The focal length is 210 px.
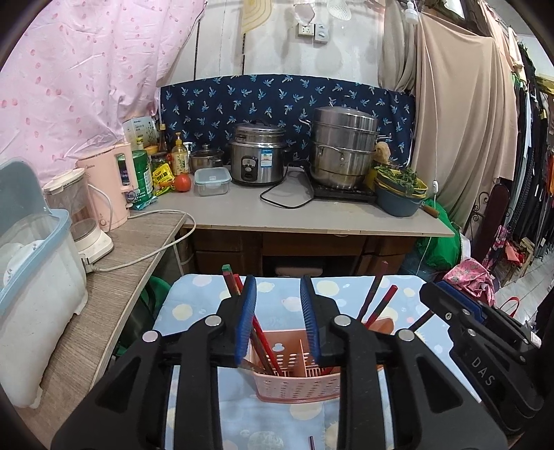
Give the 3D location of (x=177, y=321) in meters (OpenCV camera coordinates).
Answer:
(-0.209, 0.202, 0.377)

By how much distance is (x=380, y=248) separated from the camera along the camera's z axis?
2.799 feet

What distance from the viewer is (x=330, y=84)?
91.0 cm

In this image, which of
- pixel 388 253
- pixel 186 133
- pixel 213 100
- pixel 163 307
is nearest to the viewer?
pixel 163 307

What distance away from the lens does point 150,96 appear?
809 millimetres

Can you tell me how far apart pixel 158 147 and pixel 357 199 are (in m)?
0.979

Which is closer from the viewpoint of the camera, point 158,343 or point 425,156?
point 158,343

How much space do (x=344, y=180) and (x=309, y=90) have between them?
1.755ft

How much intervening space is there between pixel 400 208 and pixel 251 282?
2.653ft

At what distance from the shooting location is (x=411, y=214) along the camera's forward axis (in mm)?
772

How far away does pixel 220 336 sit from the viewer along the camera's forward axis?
7.4 cm

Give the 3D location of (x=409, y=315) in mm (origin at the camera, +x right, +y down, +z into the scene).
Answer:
(308, 212, 396)

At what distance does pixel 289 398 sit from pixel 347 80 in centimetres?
126.4

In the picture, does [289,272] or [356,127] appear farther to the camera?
[289,272]

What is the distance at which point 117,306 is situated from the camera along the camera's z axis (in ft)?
0.998

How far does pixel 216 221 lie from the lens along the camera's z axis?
0.657 m

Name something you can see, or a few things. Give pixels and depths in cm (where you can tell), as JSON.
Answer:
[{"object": "grey counter", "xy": [312, 216], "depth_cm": 71.9}, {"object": "pink utensil basket", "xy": [296, 377]}, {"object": "dotted blue tablecloth", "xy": [194, 312], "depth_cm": 40.4}]

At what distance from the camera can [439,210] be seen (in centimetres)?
99.3
